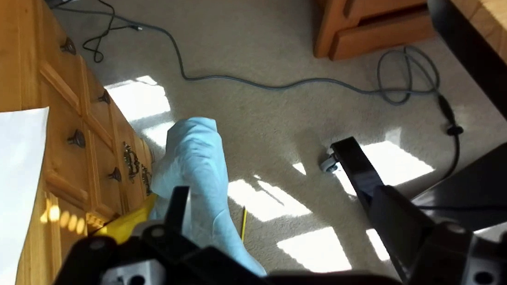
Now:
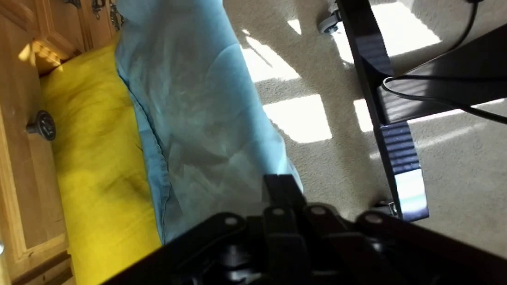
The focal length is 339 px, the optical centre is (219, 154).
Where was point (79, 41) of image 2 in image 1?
[118, 206]
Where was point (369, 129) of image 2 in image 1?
[387, 257]
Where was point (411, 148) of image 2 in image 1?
hidden
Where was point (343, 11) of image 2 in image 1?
[338, 154]
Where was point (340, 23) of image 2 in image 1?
[338, 163]
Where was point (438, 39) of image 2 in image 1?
[431, 168]
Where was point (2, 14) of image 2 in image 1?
[68, 201]
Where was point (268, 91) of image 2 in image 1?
[283, 227]
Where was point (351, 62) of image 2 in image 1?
[355, 195]
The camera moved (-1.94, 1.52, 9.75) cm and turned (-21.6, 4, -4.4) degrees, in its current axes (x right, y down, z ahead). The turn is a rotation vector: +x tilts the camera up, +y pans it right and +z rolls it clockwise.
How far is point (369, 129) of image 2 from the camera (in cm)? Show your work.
In image 1: (387, 257)
Lens distortion: small
With the camera's turn undone = (387, 257) rotated by (21.6, -4, 4.4) degrees = (349, 136)
Parallax in x = 349 - 369 = -20 px
Pixels from centre = 349 - 219 = 130 px
Depth = (focal length · move right - pixels from centre · move ahead) / parallax = (339 · (-1.94) - 130 · 9.75) / (-20) = (-657.66 - 1267.5) / (-20) = -1925.16 / (-20) = 96.3 cm
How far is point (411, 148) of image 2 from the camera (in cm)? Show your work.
In image 1: hidden, so can't triangulate
Depth ≈ 83.8 cm
